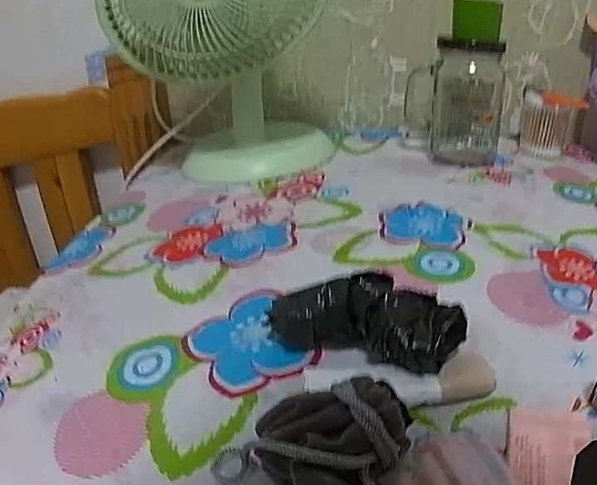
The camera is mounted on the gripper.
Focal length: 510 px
Operator: So how far away from us is the spot at (x=438, y=95) in this picture? (Unit: cm) Roughly is fine.
Robot: 50 centimetres.
Operator: Is the spot at (x=561, y=464) nearer the camera than the spot at (x=39, y=197), or is it the reverse?
Robot: The spot at (x=561, y=464).
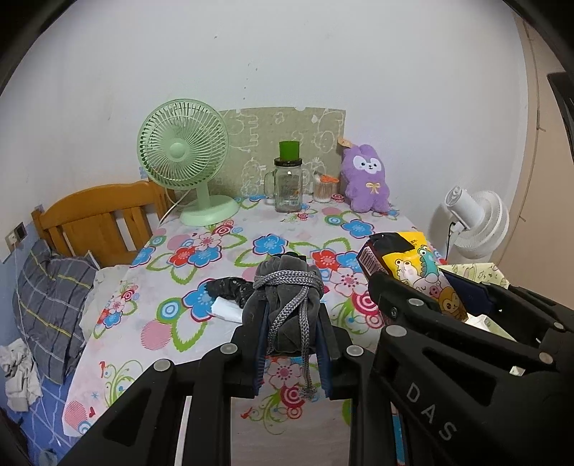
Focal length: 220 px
Operator: So how far away from us is the spot at (x=171, y=105) in this picture? (Unit: cm) Roughly is fine.
Robot: 33 centimetres.
Operator: Is the spot at (x=427, y=210) nearer the camera than the spot at (x=319, y=129), or is it the reverse?
Robot: The spot at (x=319, y=129).
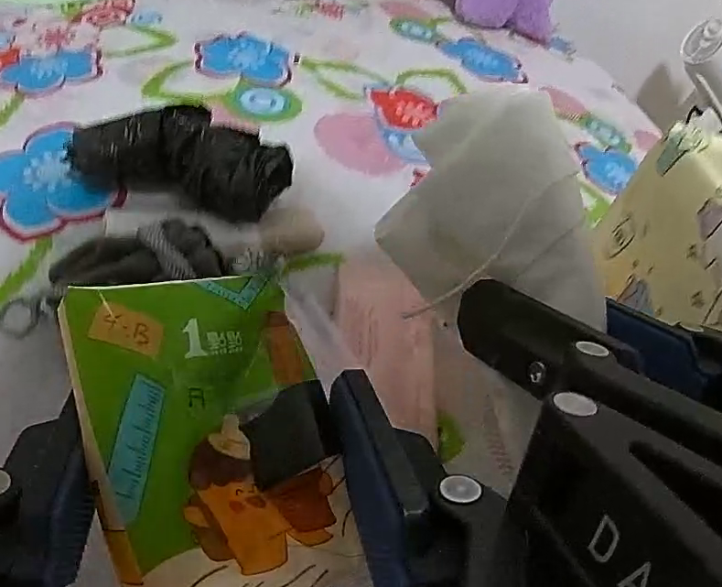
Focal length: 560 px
Operator: So how far away from us is the spot at (x=143, y=277) in this picture? (Unit: cm) Roughly is fine.
Robot: 17 centimetres.
Operator: Is the spot at (x=376, y=511) nearer the camera than the spot at (x=576, y=34), or is it the reverse?
Robot: The spot at (x=376, y=511).
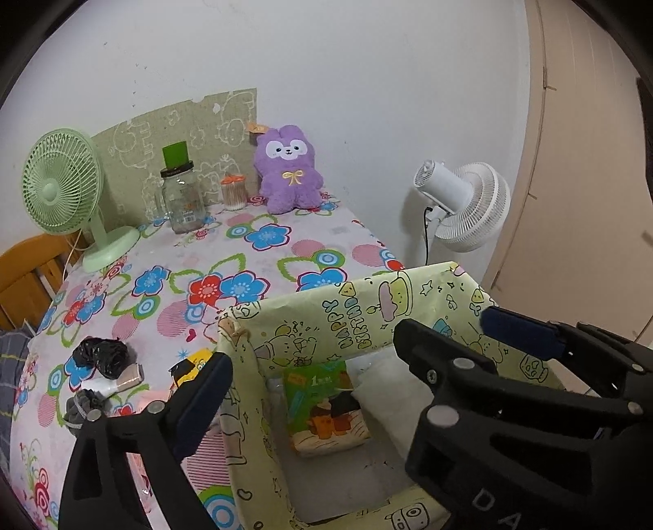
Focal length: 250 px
Operator: So how far away from us is the spot at (x=428, y=368) in this picture? (Unit: cm) Roughly is fine.
Robot: 8 centimetres.
Operator: Is the spot at (x=135, y=297) nearer the camera than the spot at (x=393, y=465), or is it the reverse?
Robot: The spot at (x=393, y=465).
